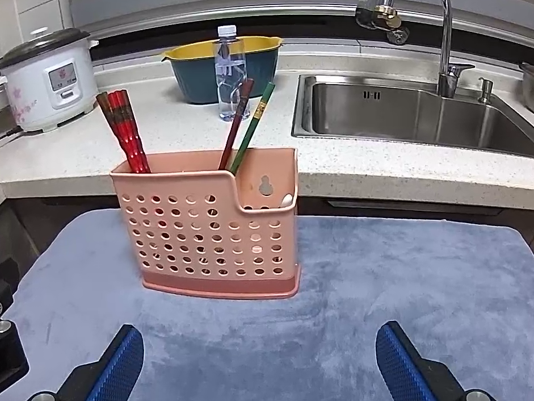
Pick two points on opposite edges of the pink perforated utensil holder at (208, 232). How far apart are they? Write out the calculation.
Physical size ≈ 15.6 cm
Edge pixels: (203, 151), (207, 296)
Size in the image = √((207 − 203)² + (296 − 151)²) = 145 px
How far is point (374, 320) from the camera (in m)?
0.330
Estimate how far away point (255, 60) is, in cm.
64.8
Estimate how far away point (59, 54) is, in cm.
62.7
